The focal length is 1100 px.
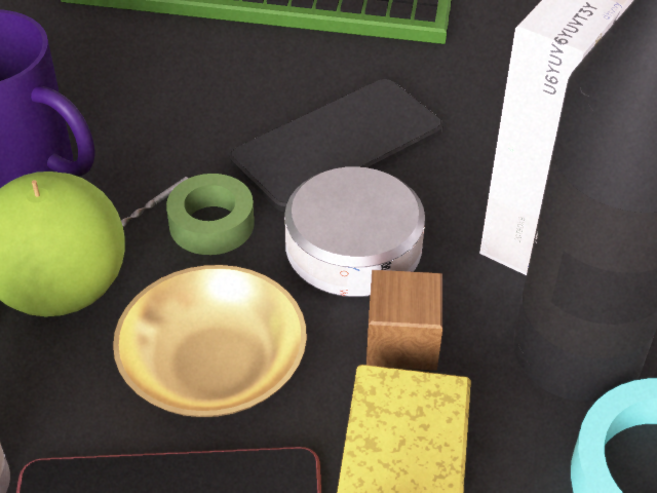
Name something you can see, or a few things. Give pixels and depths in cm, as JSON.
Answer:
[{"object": "mug", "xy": [5, 111], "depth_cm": 65.8}, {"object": "block", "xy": [404, 319], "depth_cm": 59.8}, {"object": "can", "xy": [352, 229], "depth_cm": 65.2}, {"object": "bowl", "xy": [209, 340], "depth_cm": 63.4}]

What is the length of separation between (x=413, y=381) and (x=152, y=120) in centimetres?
30.4

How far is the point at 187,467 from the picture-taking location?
22.48 inches

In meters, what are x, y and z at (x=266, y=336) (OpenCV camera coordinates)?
(-0.036, 0.052, 0.634)

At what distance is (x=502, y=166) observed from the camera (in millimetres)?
629

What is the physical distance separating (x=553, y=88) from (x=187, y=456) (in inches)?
10.68

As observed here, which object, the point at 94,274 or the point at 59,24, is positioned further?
the point at 59,24

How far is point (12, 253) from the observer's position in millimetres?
597

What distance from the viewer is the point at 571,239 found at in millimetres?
532

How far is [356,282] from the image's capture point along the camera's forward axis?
648mm

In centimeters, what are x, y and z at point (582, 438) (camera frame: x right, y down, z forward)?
(13.2, 9.9, 56.6)

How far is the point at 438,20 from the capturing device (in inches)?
32.84

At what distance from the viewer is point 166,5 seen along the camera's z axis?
851mm

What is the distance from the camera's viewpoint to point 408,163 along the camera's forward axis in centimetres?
74.4

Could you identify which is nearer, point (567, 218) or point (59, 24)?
point (567, 218)

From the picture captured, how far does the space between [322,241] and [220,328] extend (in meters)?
0.078

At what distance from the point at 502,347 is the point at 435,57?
27.7 cm

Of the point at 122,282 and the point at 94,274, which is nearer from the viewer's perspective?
the point at 94,274
